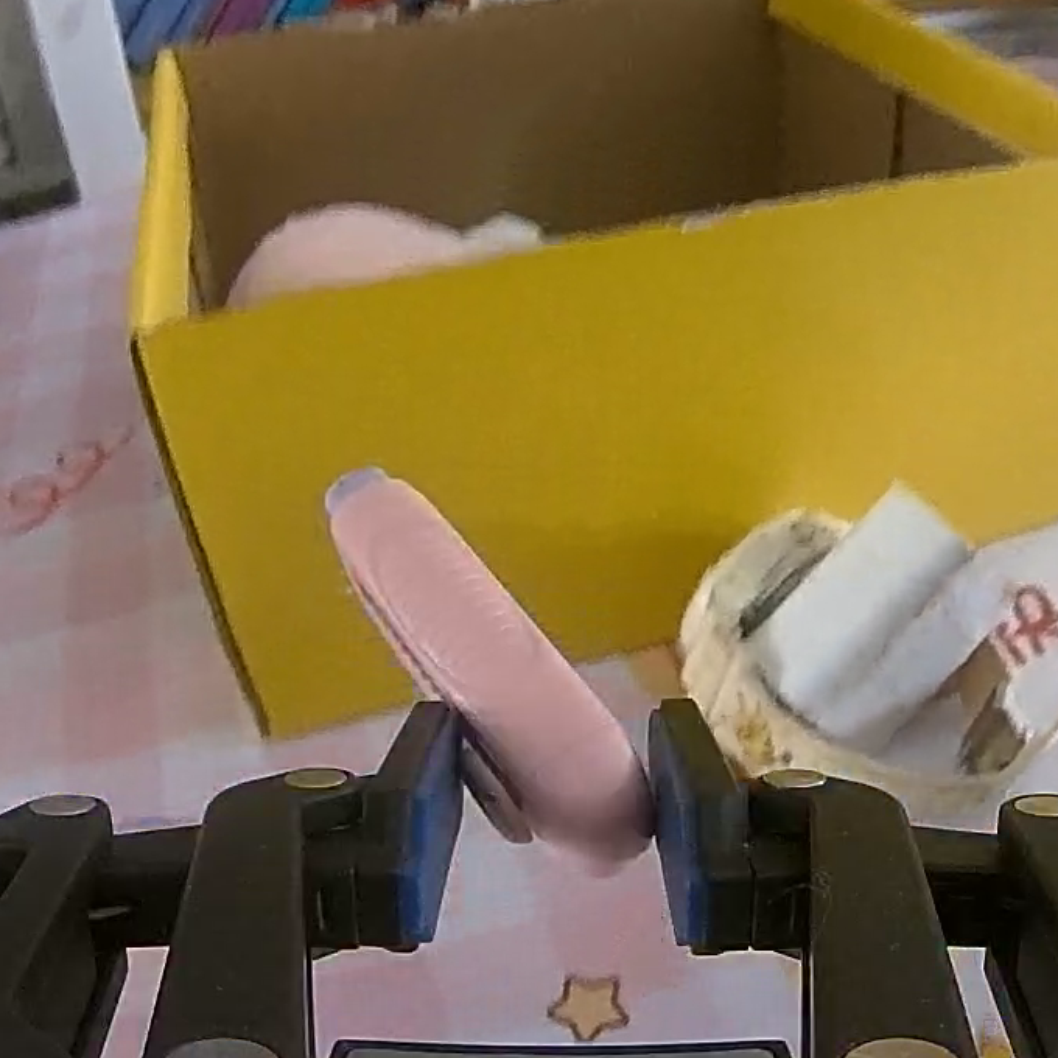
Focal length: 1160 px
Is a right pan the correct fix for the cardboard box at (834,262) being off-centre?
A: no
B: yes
B
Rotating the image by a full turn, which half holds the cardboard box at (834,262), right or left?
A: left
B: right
B
